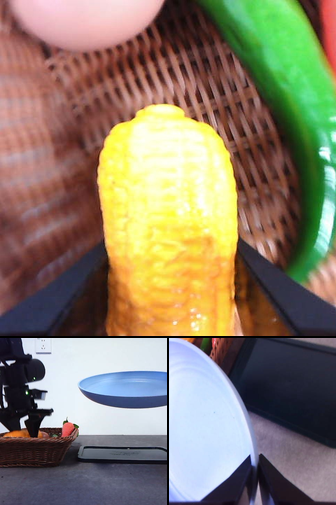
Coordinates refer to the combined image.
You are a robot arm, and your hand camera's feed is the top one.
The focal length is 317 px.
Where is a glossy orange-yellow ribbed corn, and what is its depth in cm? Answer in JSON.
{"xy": [167, 231], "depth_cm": 8.7}
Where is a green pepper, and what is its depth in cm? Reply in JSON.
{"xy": [293, 119], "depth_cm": 12.6}
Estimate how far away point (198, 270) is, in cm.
8.8
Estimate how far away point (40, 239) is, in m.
0.118
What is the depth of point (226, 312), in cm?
9.2
